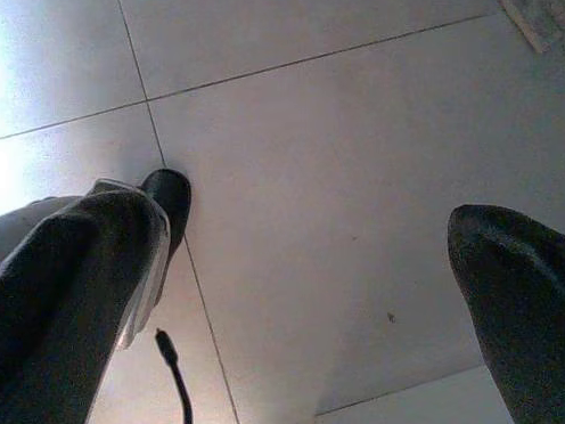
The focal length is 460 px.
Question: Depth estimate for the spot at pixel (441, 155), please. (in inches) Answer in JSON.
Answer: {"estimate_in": 25.2}

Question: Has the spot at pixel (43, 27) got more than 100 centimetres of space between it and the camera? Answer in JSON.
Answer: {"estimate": false}

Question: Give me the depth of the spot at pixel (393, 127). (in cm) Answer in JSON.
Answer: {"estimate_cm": 62.4}

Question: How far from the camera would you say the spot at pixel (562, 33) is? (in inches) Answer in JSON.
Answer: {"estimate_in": 25.1}

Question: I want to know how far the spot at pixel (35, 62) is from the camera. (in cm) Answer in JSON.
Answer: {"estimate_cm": 55.6}

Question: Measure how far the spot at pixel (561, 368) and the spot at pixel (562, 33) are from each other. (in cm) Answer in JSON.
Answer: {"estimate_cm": 71.7}

